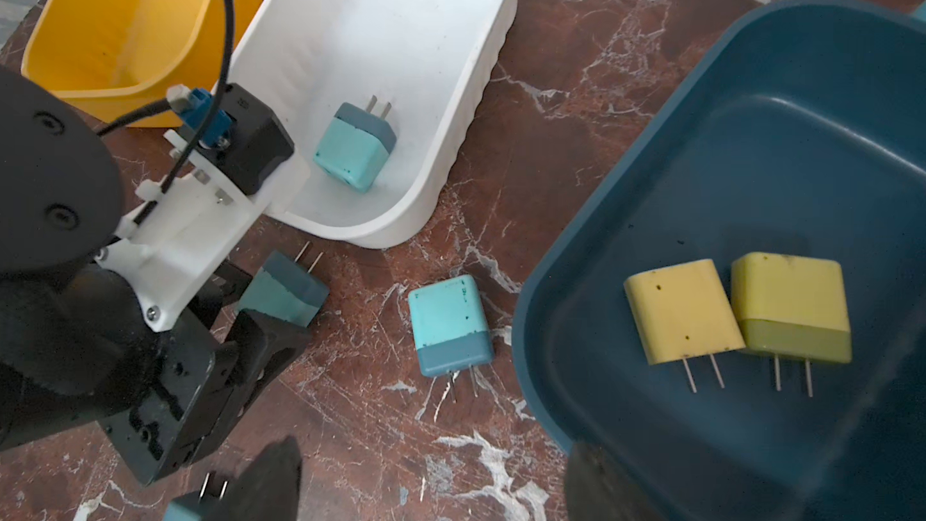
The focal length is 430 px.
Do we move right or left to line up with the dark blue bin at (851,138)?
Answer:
right
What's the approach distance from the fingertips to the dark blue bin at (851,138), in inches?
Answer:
7.0
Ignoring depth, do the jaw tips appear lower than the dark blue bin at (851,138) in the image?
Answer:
yes
